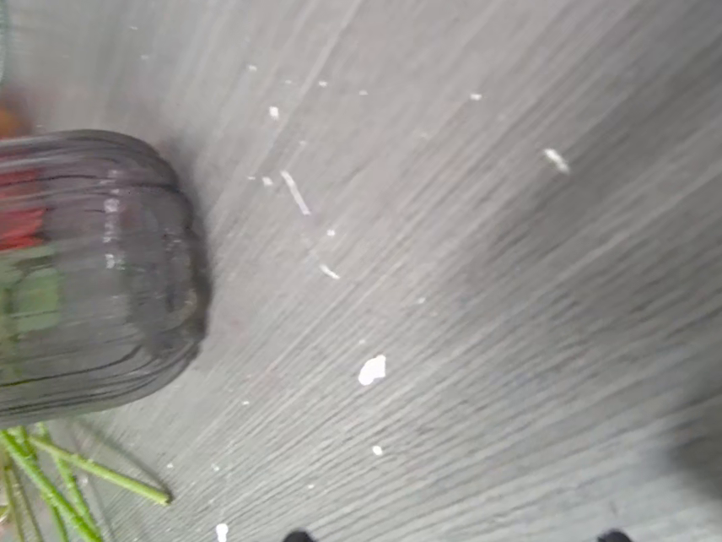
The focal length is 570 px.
[INFO] which nearer pixel 234,414 or pixel 232,73: pixel 232,73
[INFO] which nearer pixel 412,75 or pixel 62,367: pixel 412,75
[INFO] which nearer pixel 675,31 or pixel 22,40: pixel 675,31
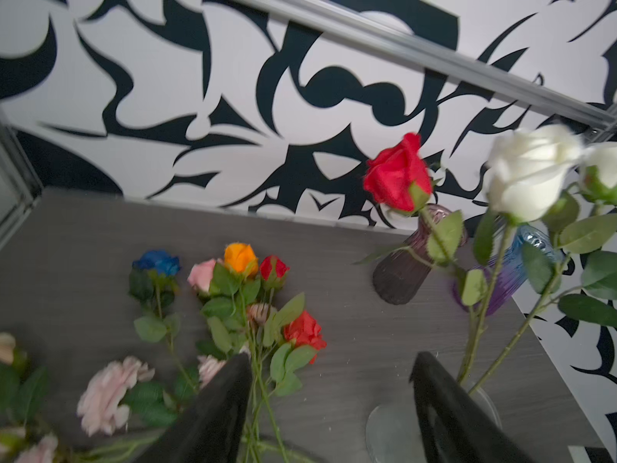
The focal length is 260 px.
[INFO] which nearer pixel 336,151 or pixel 231,108: pixel 231,108
[INFO] which nearer pixel 191,88 or pixel 532,332: pixel 191,88
